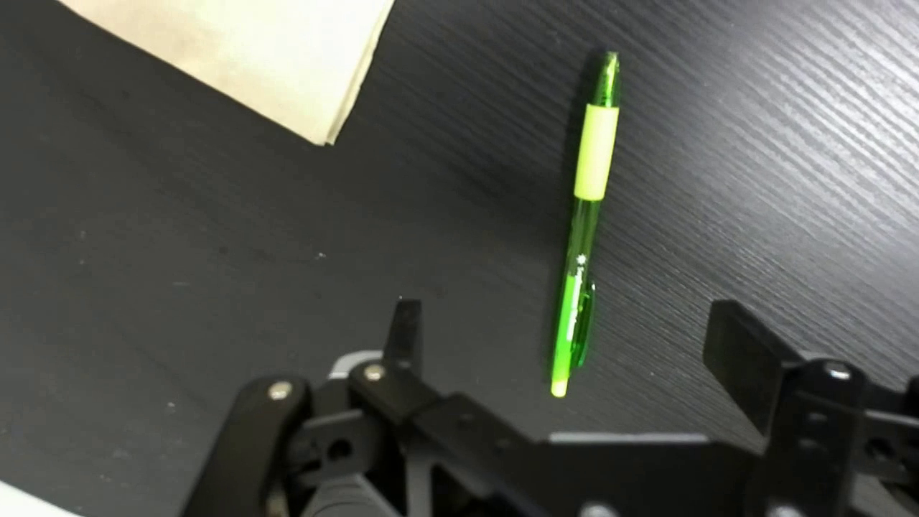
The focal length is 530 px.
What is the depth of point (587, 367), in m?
0.227
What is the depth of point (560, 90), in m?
0.179
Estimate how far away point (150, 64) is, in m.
0.188
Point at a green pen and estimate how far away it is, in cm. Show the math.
Position in the image: (585, 224)
Edges: (562, 397), (609, 52)
Size in the image = sqrt((609 - 562)^2 + (397 - 52)^2) = 348 px
True size ≈ 13.8 cm
Distance = focal length * true size / size in the image = 530 * 13.8 / 348 = 21.0 cm
